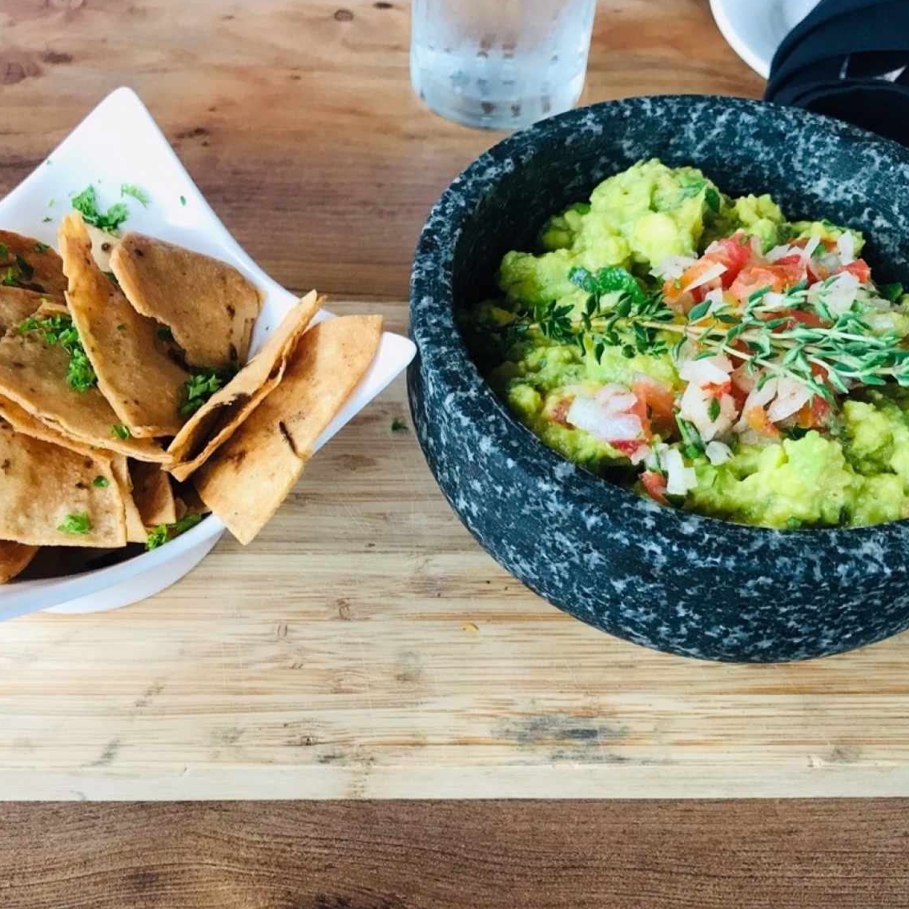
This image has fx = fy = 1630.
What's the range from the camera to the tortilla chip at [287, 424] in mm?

roughly 503 mm

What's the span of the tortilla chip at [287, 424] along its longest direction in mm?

roughly 76 mm

